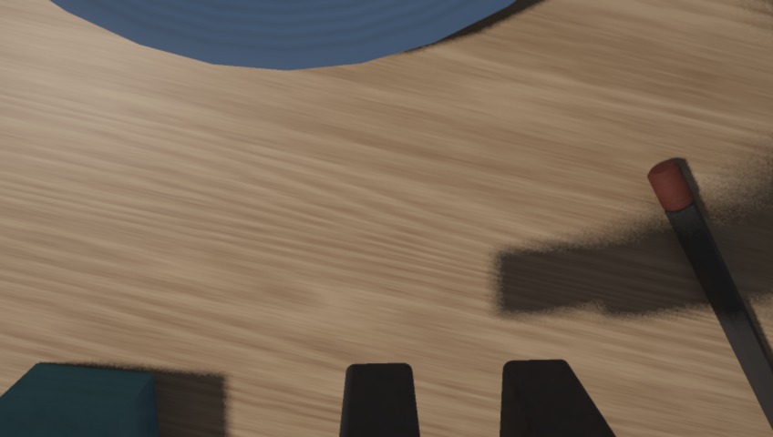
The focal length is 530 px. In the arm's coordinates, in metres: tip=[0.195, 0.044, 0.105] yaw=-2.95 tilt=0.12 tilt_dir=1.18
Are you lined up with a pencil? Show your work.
Pencil: at (715, 279)
Going straight down, the gripper lands at: (443, 287)
Gap right in the image ≈ 0.070 m
Gap up in the image ≈ 0.008 m
Image right, in the arm's axes = (cos(yaw), sin(yaw)) = (cos(-2.95), sin(-2.95)) = (-0.982, -0.190)
Image up, in the arm's axes = (-sin(yaw), cos(yaw)) = (0.190, -0.982)
Move = gap right * image right + gap up * image up = 0.070 * (-0.982, -0.190) + 0.008 * (0.190, -0.982) = (-0.067, -0.021) m
New position = tip + move = (0.195, 0.044) + (-0.067, -0.021) = (0.128, 0.023) m
Length of the move = sqrt((-0.067)^2 + (-0.021)^2) = 0.070 m
Lined up (within 0.02 m)? 0.070 >= 0.02, so no
